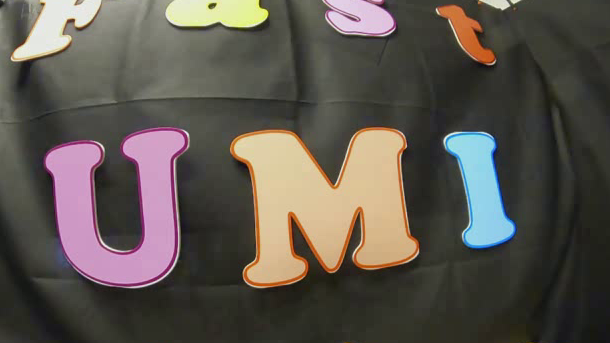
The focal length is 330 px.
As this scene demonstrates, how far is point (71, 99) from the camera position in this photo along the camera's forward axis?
0.513 metres

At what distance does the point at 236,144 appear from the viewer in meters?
0.562

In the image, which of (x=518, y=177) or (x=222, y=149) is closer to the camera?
(x=222, y=149)

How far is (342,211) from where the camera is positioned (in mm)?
580

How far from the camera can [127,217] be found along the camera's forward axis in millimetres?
496

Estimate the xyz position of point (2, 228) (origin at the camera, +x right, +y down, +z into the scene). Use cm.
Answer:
(-59.0, 10.7, 41.0)

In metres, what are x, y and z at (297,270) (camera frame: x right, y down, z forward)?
(-0.010, 0.198, 0.541)

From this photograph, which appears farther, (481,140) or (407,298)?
(481,140)

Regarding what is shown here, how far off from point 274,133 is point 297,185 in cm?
11.7

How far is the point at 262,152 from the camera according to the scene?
570 mm

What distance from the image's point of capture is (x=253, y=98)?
23.74 inches

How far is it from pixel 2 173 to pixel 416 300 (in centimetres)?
89.4

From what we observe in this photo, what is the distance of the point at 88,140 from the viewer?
0.503 m

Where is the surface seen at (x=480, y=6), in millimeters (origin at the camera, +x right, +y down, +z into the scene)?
(658, -690, 882)

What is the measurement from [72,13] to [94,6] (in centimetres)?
6.2

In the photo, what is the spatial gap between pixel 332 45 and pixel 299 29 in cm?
8.5

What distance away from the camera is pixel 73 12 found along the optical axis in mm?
568

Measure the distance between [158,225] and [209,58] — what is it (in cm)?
39.3

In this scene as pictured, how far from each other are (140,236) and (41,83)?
46.0cm

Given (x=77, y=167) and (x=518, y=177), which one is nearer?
(x=77, y=167)

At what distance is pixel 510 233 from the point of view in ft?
2.055
